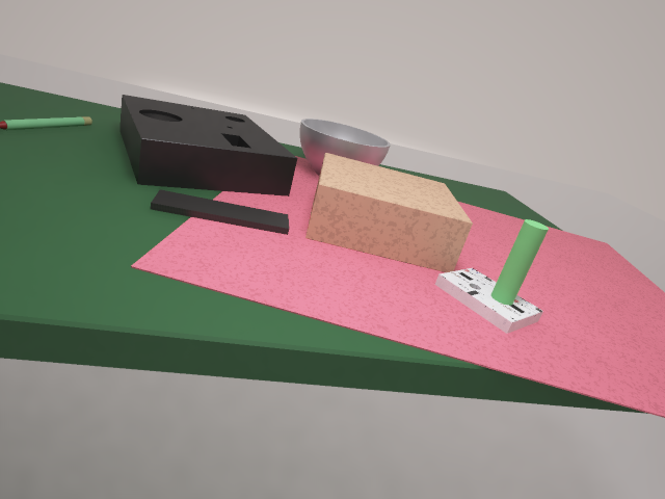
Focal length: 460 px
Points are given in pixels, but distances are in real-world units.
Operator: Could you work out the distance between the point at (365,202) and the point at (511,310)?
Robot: 14.9 cm
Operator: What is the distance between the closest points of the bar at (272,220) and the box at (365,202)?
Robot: 1.6 cm
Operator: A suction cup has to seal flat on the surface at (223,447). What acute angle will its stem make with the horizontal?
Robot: 90°
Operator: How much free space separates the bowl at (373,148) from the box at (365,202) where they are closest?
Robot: 5.0 cm
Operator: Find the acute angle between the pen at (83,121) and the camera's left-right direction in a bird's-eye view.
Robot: 66°
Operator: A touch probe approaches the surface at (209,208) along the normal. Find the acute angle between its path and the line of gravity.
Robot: 1°
